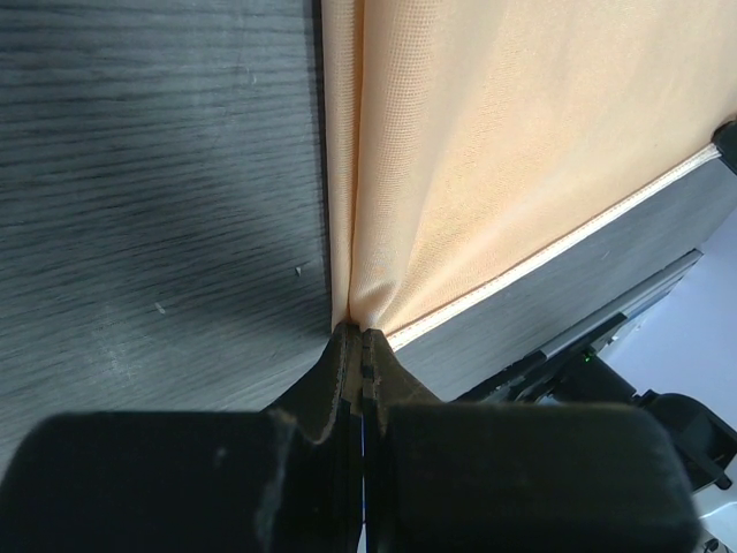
Give me the depth of point (288,24).
7.4 cm

How far is point (544,357) from where the picture was taken?
39.1 cm

How far from the camera would you say point (390,311) is?
16.0 cm

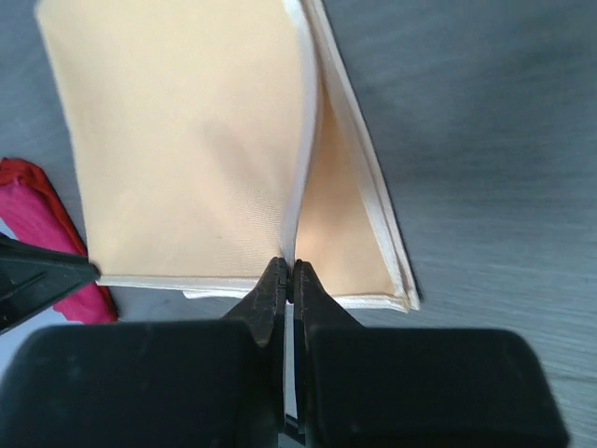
Give me the depth of point (42,138).
44.1 cm

How far is point (18,69) from where the picture was taken?
39.0 cm

How far from the camera would you say point (408,270) is?
18.1 cm

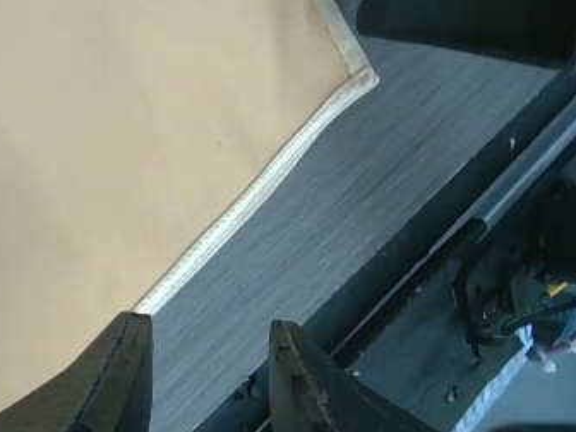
Give me the depth of point (352,300).
34.8 cm

How far is point (369,204) from where the picture was taken?
33.4 cm

How far from the camera would you say point (467,360) is?
42.2 cm

